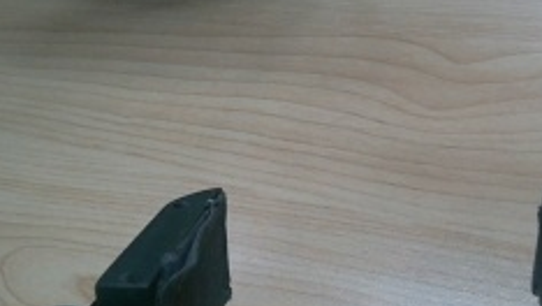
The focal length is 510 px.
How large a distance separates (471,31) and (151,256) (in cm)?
16.9

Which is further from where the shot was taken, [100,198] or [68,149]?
[68,149]

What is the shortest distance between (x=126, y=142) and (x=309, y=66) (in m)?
0.085

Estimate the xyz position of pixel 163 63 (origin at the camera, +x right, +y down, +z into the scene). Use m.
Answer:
(-0.051, -0.043, 0.258)

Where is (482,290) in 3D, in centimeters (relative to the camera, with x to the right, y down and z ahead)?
(5.8, 3.8, 12.9)

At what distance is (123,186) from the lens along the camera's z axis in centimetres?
20.9

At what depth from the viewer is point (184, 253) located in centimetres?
7.8

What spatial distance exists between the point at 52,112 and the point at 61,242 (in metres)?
0.087

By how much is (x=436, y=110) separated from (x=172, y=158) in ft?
0.345

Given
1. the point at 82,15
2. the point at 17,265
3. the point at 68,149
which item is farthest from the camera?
the point at 82,15

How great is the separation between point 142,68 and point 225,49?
0.045 m

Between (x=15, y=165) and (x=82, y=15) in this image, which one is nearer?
(x=15, y=165)

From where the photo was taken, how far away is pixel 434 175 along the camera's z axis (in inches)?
6.26

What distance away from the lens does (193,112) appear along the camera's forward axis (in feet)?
0.737

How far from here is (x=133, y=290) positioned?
67mm

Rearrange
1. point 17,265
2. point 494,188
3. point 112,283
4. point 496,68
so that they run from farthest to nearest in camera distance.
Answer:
point 17,265 → point 496,68 → point 494,188 → point 112,283

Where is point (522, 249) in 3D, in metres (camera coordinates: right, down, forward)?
(0.071, 0.027, 0.132)

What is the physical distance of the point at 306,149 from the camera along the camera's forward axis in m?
0.186

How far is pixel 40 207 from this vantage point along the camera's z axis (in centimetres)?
21.9

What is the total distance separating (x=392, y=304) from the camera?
0.446 feet

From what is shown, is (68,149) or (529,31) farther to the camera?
(68,149)

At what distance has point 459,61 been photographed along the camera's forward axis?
0.618 feet

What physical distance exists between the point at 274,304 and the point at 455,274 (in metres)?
0.054
